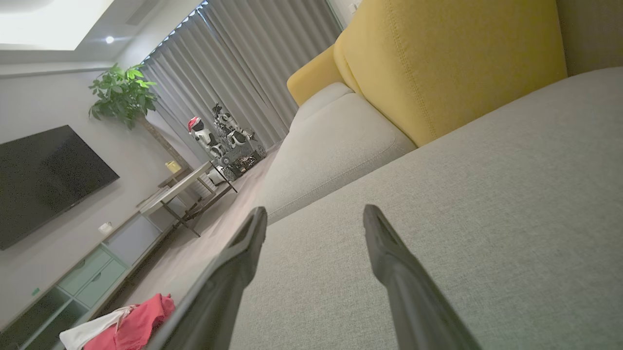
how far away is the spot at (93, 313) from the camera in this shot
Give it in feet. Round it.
The spot at (93, 313) sits about 6 feet away.

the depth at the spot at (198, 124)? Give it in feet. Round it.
Somewhere near 12 feet.

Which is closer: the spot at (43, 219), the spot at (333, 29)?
The spot at (43, 219) is closer to the camera.

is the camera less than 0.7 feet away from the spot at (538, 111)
No

